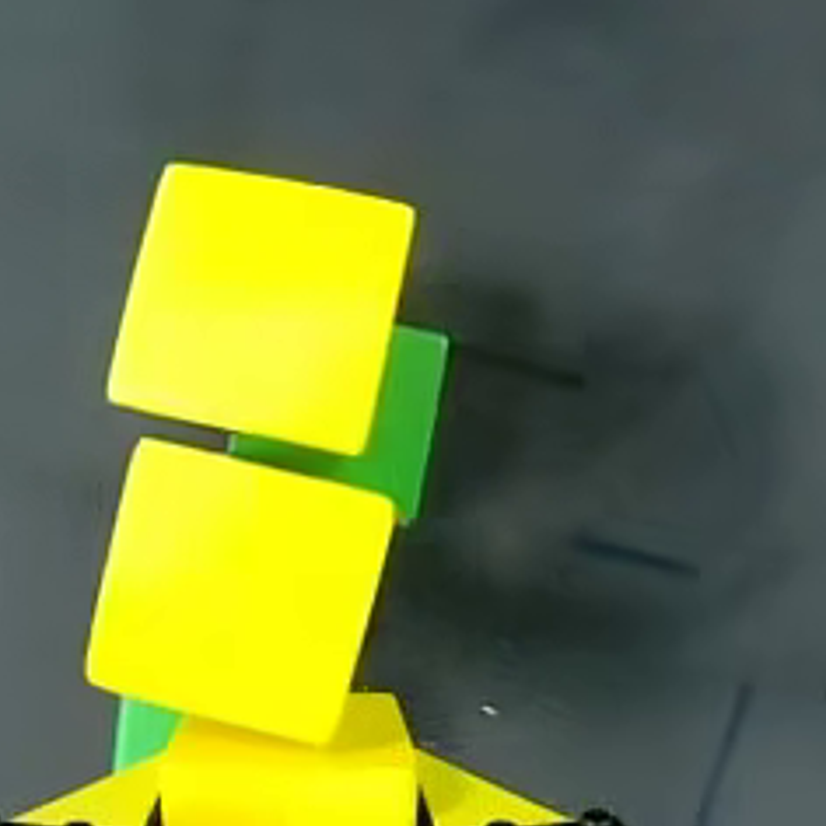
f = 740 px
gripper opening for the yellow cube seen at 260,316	3 centimeters.
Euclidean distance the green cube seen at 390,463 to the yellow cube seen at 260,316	3 centimeters.
